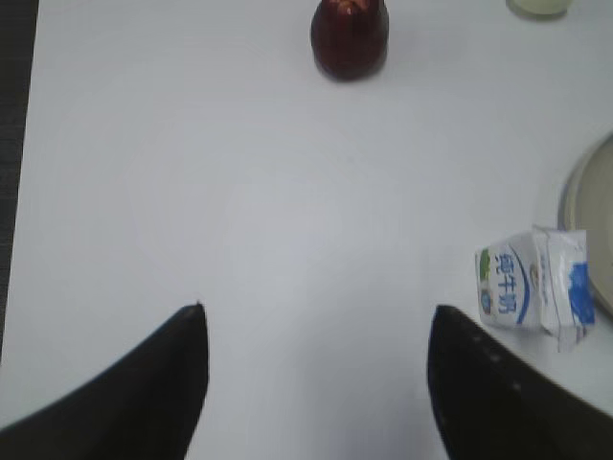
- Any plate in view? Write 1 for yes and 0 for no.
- 1
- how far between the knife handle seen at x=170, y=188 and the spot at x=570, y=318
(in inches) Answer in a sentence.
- No knife handle in view, so I can't say.
